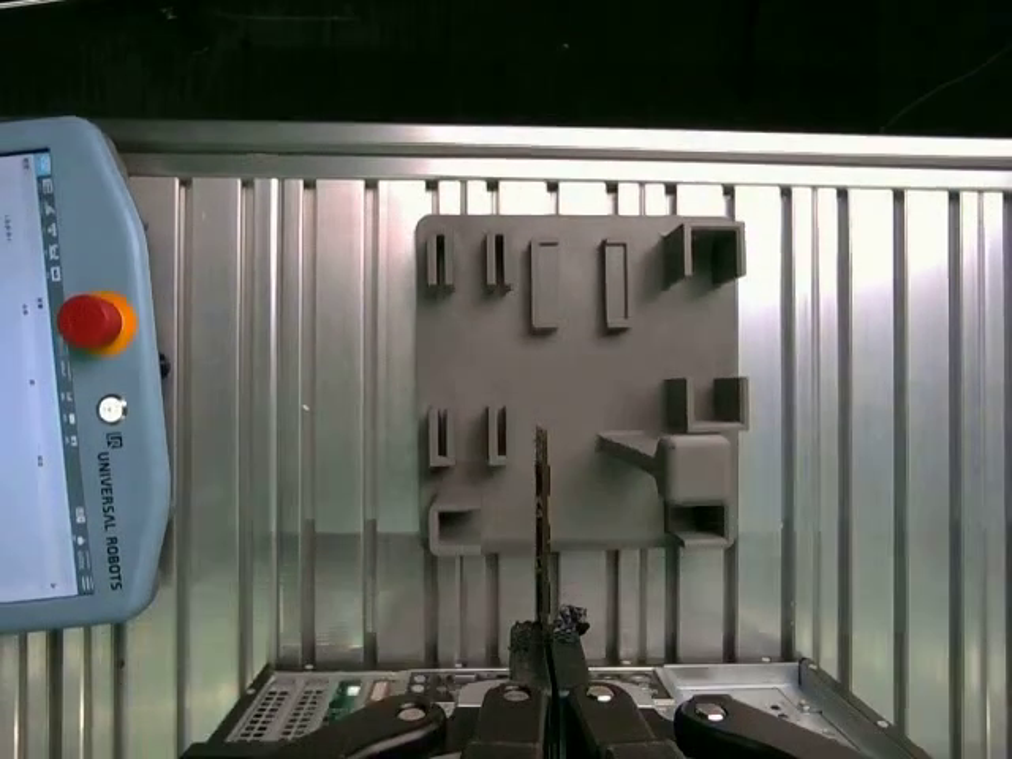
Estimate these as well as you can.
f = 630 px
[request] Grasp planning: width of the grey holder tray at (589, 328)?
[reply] 202 mm.
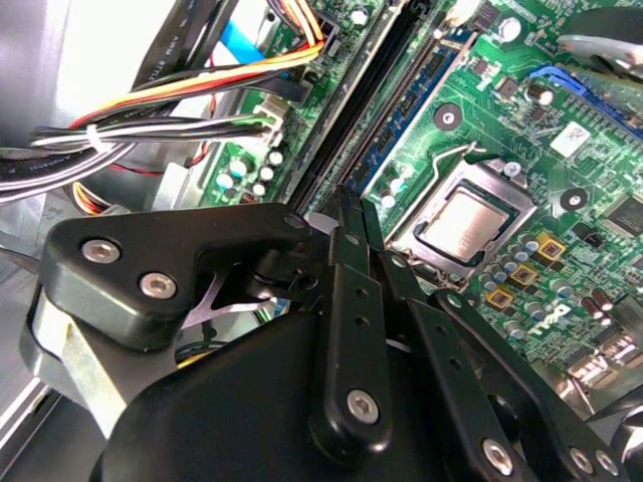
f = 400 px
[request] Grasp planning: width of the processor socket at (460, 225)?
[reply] 56 mm.
